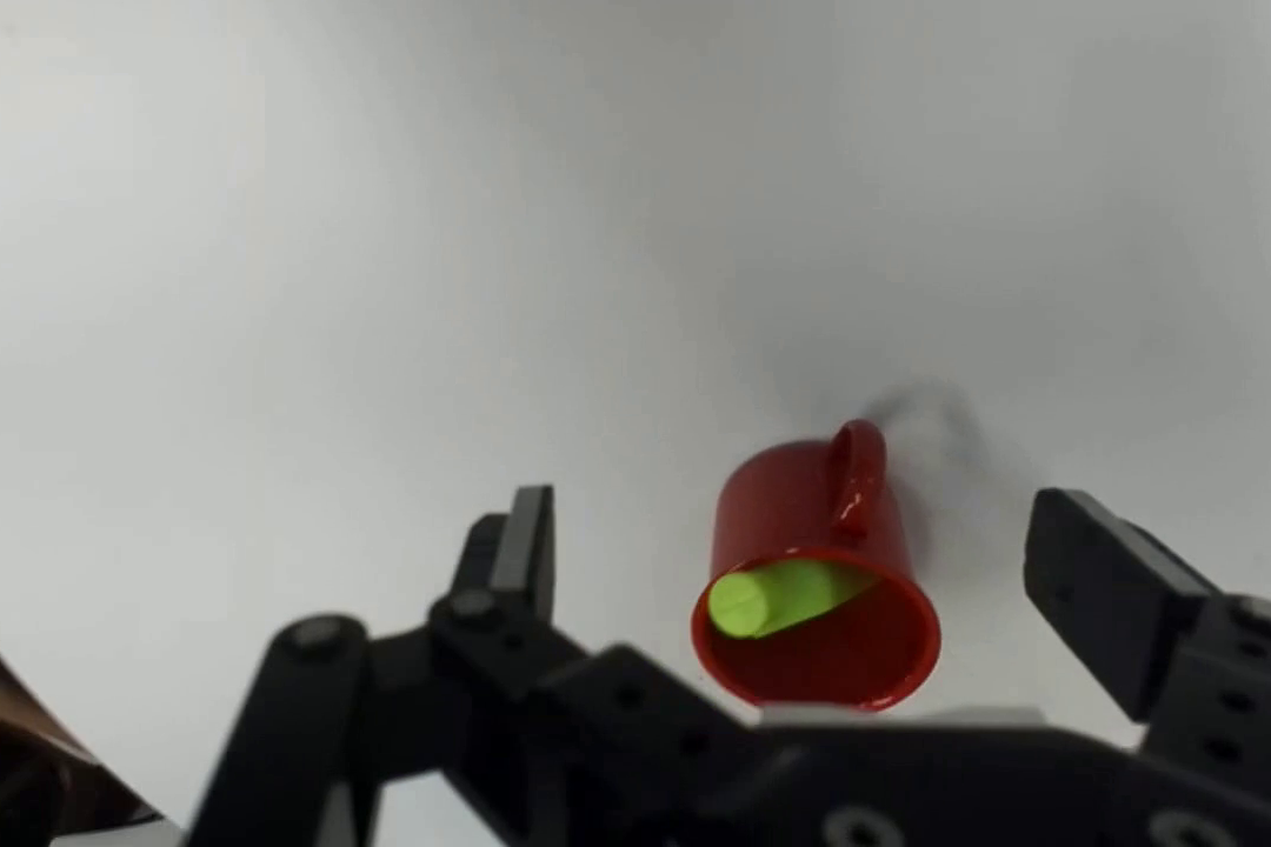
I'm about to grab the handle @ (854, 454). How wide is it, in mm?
23 mm
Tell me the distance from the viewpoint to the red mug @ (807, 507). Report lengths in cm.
34.1 cm
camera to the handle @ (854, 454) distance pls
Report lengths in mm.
350 mm
